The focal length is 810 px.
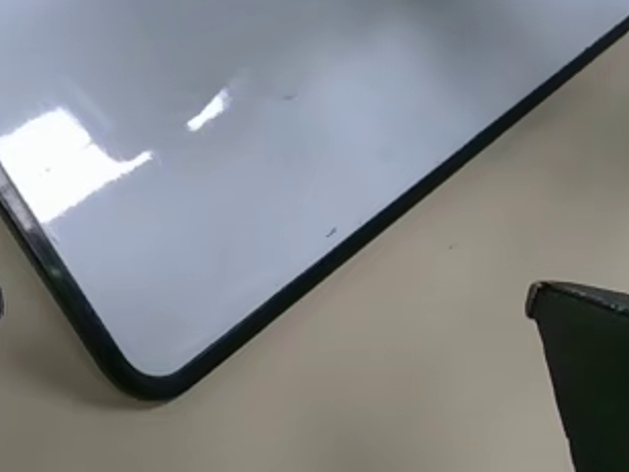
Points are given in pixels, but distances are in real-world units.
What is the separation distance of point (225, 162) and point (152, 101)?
23 millimetres

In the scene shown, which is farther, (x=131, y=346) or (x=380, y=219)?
(x=380, y=219)

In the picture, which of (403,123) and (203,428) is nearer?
(203,428)

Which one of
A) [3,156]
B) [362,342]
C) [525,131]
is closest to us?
[3,156]

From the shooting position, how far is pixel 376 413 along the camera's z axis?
7.44 inches

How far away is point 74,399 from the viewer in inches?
6.93

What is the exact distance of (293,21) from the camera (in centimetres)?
22.1

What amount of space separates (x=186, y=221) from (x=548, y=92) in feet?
0.480

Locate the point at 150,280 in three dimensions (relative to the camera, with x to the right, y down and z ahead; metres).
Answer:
(-0.037, 0.010, 0.180)

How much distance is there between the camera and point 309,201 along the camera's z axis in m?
0.210

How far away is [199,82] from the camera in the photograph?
200 millimetres

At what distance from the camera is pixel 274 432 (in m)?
0.180

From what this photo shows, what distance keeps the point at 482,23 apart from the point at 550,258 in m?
0.080

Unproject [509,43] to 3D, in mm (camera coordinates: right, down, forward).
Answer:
(62, -62, 271)

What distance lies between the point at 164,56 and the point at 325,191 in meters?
0.054

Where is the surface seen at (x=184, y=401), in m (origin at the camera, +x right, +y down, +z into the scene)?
(-0.029, 0.038, 0.181)

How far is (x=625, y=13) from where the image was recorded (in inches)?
12.44

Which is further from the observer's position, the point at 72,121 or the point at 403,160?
the point at 403,160

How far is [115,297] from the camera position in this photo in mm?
174

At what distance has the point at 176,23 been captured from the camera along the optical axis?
0.199 m

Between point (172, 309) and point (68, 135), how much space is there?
0.046m

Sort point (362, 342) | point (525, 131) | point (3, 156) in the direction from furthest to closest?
point (525, 131) > point (362, 342) > point (3, 156)
